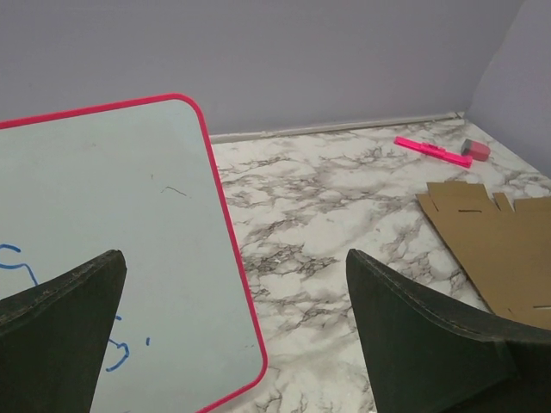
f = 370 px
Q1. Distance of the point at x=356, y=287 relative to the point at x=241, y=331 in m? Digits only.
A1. 0.259

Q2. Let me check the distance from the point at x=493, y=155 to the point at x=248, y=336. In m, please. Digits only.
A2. 0.740

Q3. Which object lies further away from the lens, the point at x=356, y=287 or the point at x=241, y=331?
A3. point at x=241, y=331

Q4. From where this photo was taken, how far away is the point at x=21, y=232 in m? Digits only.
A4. 0.276

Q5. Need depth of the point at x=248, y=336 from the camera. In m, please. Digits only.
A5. 0.373

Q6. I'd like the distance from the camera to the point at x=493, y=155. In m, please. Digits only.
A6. 0.851

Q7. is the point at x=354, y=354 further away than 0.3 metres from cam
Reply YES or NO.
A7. YES

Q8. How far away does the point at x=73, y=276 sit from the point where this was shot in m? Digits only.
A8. 0.107

